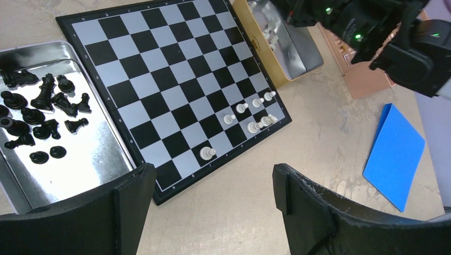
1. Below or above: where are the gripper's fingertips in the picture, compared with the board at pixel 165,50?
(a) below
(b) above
a
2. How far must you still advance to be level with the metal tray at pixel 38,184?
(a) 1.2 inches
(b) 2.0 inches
b
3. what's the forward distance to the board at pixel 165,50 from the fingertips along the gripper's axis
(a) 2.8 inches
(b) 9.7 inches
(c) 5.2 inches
b
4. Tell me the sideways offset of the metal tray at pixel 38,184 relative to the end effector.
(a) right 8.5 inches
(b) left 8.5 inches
b
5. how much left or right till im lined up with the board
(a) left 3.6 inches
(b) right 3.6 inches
a
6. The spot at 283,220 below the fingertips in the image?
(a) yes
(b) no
a
